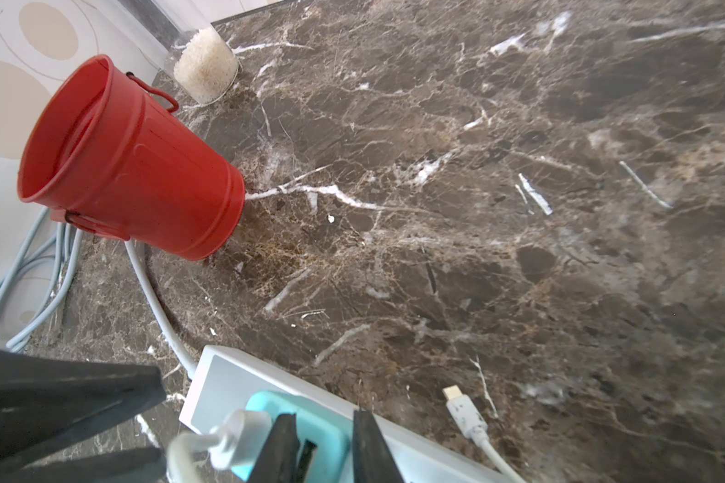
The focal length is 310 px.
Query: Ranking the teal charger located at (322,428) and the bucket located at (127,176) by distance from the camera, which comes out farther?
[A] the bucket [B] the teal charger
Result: A
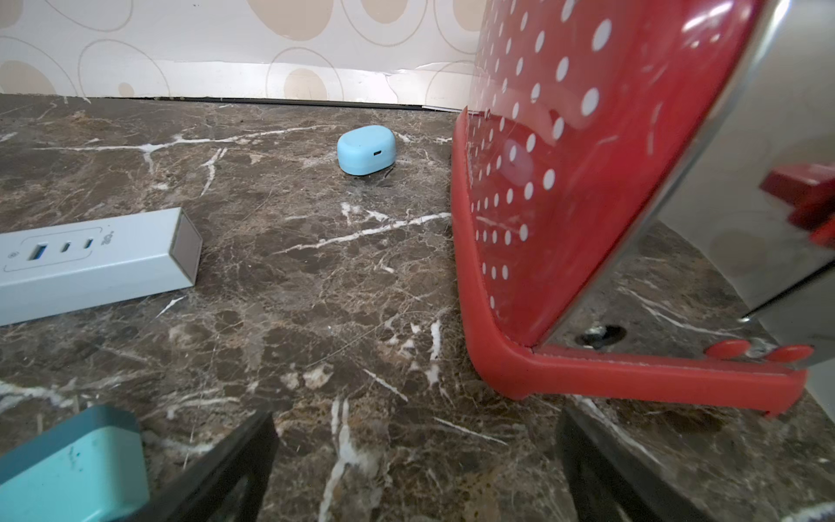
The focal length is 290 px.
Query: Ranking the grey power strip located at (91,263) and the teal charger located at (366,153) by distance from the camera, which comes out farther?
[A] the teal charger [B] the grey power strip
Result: A
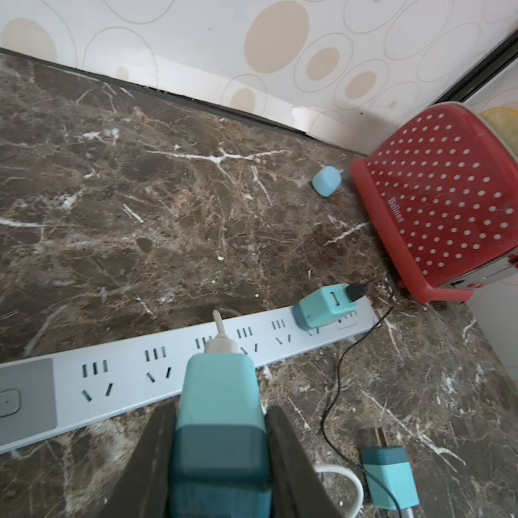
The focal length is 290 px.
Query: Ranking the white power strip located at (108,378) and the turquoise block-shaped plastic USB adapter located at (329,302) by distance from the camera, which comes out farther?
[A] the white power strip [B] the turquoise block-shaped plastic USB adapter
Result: B
